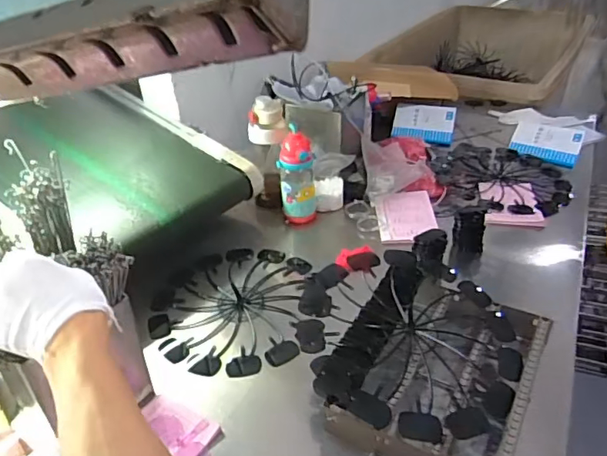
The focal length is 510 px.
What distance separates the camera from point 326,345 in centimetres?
72.8

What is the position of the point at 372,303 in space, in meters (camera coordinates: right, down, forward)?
(0.107, 0.117, 0.798)

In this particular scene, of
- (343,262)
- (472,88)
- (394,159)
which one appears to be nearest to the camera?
(343,262)

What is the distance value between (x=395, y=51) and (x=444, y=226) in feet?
3.81

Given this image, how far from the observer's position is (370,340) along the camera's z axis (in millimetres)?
750

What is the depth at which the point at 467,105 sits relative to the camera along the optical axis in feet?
5.60

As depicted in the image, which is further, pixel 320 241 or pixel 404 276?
pixel 320 241

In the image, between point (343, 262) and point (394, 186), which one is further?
point (394, 186)

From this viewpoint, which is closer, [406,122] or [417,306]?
[417,306]

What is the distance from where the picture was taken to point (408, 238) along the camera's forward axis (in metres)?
1.08

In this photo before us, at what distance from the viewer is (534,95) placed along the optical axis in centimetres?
163.9

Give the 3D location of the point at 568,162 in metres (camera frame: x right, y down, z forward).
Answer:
(0.690, -0.171, 1.335)

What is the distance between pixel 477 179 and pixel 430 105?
33.7 cm

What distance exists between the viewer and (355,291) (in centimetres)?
81.5

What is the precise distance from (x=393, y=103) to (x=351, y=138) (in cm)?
27.8

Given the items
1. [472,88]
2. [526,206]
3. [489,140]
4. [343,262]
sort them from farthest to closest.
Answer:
[472,88] → [489,140] → [526,206] → [343,262]

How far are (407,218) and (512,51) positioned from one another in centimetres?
188.3

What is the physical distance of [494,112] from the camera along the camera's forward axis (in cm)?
162.0

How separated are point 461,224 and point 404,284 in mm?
253

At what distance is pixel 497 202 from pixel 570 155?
0.32 metres

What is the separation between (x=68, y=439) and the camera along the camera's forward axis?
0.34m

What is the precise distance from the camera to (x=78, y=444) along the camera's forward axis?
330mm

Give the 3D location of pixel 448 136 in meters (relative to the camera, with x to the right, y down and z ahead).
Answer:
(0.419, -0.264, 1.482)
